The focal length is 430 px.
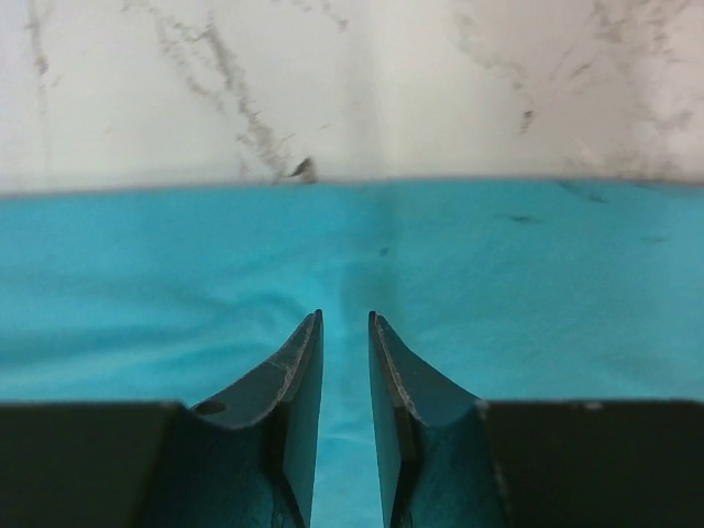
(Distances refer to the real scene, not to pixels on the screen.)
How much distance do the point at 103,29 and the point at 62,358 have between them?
14.3 cm

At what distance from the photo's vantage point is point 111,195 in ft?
0.595

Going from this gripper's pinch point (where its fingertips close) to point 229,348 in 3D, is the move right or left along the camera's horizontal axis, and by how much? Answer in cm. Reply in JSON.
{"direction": "left", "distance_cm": 5.0}

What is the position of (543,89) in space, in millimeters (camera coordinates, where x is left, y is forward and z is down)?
(-80, 176, -72)

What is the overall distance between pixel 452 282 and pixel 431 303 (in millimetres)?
13

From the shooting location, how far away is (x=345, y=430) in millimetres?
190

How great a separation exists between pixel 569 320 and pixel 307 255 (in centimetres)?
11.6

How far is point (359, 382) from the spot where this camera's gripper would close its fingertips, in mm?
49

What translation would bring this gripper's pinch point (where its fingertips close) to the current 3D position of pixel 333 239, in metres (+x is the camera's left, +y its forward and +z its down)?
(0.005, 0.033, -0.032)

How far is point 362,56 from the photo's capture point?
0.176m

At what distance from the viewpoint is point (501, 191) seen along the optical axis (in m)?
0.178

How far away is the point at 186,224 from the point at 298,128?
0.063 meters

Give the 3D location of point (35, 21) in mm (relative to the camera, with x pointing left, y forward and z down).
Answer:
(131, 178, -101)

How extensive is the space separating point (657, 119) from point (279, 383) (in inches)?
7.37

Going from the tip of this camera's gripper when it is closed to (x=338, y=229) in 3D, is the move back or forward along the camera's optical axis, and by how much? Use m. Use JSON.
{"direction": "forward", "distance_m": 0.032}

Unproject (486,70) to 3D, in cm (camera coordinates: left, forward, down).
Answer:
(-5.6, 17.6, -8.0)

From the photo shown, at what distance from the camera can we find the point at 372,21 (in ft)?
0.574

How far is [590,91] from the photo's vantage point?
0.577 feet

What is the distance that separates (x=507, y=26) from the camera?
0.174 meters

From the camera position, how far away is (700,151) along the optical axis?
0.177m

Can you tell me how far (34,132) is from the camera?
0.182 meters

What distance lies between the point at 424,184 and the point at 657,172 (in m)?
0.098
